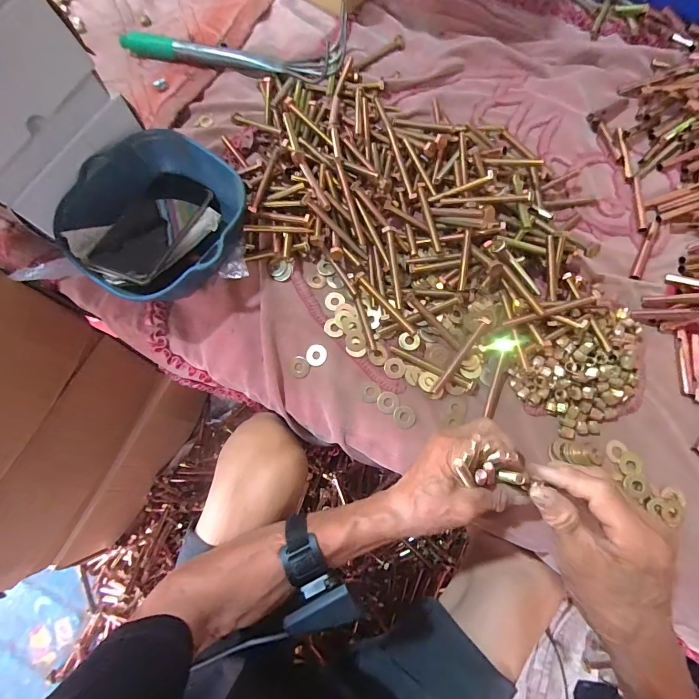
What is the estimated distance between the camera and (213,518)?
1.264ft

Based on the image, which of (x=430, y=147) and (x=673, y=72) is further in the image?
(x=673, y=72)

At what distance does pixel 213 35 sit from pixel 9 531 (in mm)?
778

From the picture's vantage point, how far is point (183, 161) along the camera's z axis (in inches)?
17.63

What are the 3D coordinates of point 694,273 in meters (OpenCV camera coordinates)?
(0.430, -0.094, 0.457)

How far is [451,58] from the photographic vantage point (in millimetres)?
548

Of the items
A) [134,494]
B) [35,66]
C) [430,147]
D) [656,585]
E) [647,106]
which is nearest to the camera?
[656,585]

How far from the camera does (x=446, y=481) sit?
332 mm

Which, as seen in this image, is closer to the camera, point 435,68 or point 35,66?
point 35,66

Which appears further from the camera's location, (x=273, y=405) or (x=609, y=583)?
(x=273, y=405)

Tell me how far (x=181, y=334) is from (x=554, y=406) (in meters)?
0.44

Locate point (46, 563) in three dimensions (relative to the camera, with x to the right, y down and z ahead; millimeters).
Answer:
(-491, 347, 594)

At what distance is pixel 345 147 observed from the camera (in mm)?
493

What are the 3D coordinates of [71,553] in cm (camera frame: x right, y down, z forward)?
(-49.0, 36.0, 64.8)

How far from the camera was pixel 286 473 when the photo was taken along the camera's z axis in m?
0.39

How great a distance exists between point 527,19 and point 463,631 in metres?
0.89

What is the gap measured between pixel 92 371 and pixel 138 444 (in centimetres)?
22.0

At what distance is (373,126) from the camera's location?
515mm

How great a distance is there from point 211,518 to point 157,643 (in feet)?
0.38

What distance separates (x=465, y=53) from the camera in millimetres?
552

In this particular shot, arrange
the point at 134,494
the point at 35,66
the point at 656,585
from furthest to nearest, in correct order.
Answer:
the point at 134,494, the point at 35,66, the point at 656,585

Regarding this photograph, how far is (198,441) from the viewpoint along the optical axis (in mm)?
834

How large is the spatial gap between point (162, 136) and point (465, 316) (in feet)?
1.35
